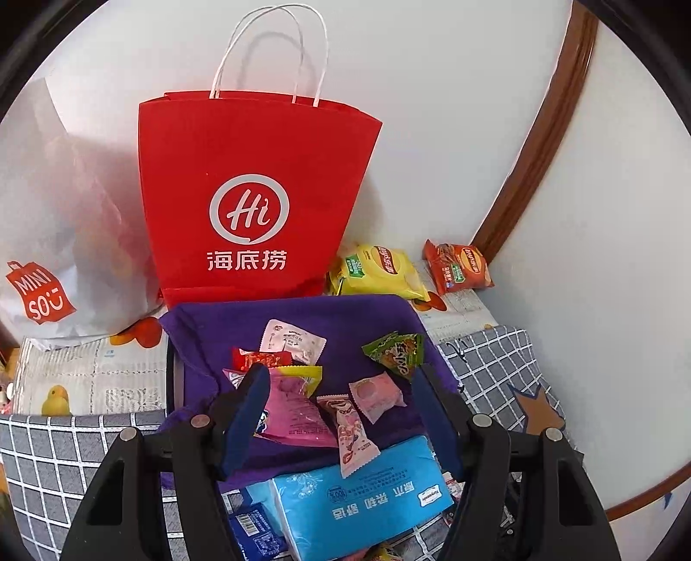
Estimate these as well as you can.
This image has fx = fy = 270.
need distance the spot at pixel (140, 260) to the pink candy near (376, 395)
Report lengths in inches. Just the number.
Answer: 13.1
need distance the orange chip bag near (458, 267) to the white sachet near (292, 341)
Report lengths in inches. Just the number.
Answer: 15.4
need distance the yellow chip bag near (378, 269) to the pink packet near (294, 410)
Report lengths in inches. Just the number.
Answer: 11.0
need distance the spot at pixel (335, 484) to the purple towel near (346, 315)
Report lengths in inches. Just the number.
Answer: 9.3
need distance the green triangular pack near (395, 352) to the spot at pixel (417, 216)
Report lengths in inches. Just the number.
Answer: 11.8
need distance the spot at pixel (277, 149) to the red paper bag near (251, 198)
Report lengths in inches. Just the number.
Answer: 2.2
